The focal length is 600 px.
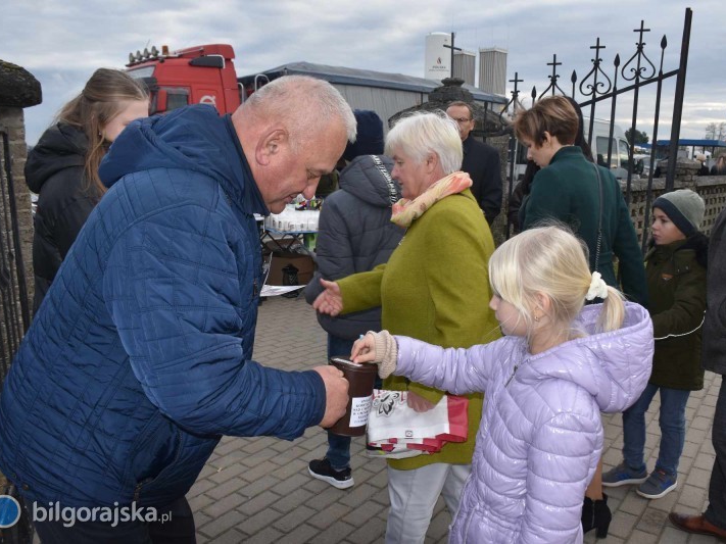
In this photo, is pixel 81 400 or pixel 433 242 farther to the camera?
pixel 433 242

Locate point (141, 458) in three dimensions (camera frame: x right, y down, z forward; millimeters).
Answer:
(-586, 495, 1615)

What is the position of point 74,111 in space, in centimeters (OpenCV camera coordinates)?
(-138, -77, 292)

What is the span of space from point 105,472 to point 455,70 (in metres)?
33.0

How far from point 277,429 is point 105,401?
1.44ft

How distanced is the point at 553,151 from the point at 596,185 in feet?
1.07

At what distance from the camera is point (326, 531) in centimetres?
322

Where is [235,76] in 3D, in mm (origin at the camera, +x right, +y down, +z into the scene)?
(-2395, -3684, 11411)

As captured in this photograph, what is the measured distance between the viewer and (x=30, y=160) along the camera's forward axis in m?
2.88

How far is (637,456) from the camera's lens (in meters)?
3.58

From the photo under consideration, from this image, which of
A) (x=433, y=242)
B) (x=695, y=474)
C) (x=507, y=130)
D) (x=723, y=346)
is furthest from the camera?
(x=507, y=130)

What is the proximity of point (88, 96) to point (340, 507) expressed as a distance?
2525mm

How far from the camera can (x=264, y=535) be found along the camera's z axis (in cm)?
319

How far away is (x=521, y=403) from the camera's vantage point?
1.84 m

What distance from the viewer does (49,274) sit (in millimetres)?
2886

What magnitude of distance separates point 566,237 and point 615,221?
5.15 feet

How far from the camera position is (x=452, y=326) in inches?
89.4

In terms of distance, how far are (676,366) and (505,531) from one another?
196cm

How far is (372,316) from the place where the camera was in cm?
334

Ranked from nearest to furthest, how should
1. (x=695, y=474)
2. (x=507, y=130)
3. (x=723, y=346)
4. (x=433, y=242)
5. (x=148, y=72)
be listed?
(x=433, y=242) < (x=723, y=346) < (x=695, y=474) < (x=507, y=130) < (x=148, y=72)

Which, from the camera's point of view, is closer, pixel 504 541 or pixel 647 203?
pixel 504 541

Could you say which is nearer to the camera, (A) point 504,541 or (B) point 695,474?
(A) point 504,541

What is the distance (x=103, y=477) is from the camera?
5.27 ft
